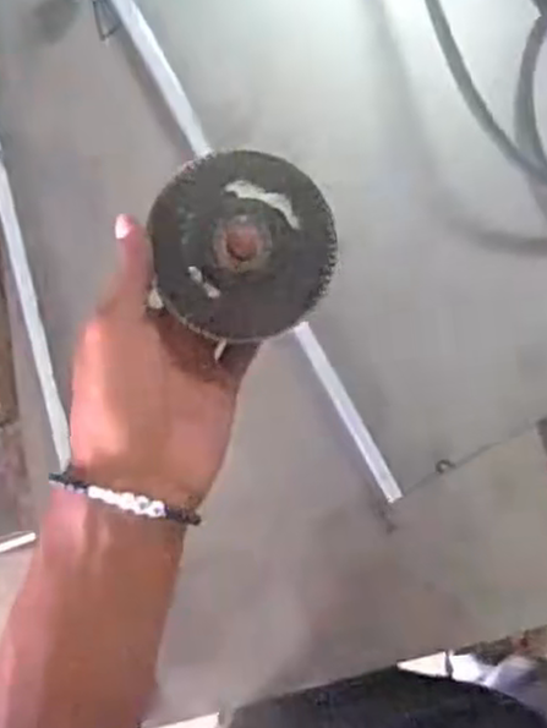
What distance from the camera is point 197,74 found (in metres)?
0.595

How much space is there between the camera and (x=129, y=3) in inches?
23.47

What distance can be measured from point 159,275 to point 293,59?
0.252m

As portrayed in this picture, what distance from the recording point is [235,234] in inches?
16.80

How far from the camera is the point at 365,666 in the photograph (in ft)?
1.788

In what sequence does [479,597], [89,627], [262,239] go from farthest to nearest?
[479,597] → [262,239] → [89,627]

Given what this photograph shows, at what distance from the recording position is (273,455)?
55.8 cm

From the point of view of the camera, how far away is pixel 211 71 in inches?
23.47

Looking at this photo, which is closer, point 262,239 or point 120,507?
point 120,507

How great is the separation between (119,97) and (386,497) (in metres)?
0.329

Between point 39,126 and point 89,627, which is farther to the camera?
point 39,126

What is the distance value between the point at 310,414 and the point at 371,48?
25.5 cm

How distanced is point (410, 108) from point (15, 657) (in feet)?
1.395

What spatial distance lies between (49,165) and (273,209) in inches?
9.18

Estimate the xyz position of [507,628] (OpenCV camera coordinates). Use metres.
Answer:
(0.142, 0.161, 0.541)

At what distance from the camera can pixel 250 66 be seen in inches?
23.56

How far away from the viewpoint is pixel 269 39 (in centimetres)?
60.1

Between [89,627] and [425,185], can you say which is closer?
[89,627]

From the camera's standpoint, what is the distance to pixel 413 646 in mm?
543

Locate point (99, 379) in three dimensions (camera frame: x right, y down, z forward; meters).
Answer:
(-0.077, 0.007, 0.382)

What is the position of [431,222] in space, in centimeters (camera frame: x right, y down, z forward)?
(10.3, -9.4, 57.7)

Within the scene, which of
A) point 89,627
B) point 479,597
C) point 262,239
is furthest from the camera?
point 479,597

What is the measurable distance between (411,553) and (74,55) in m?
0.409
